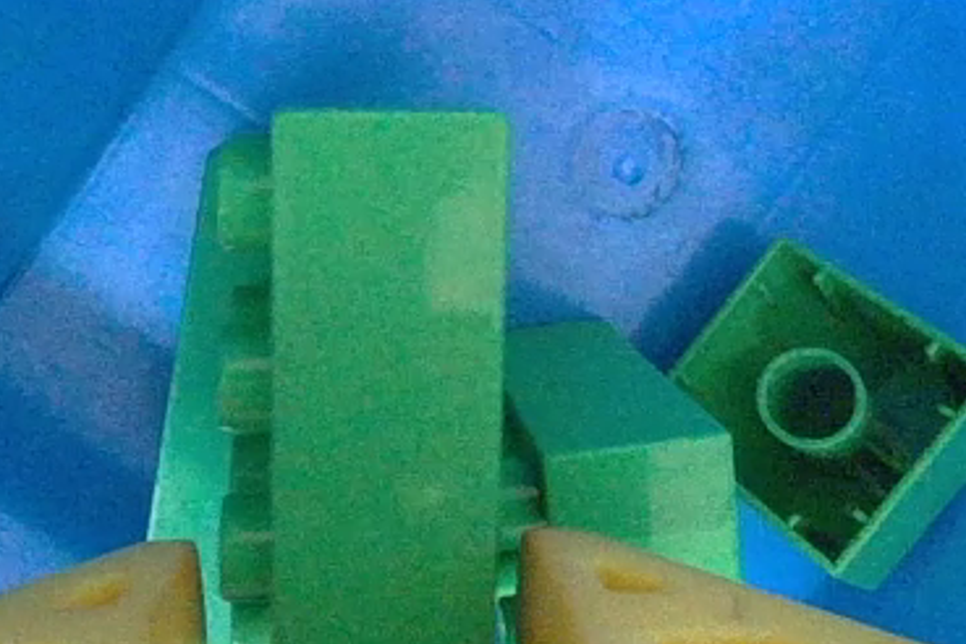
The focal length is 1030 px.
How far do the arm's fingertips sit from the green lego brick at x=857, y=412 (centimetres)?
7.4

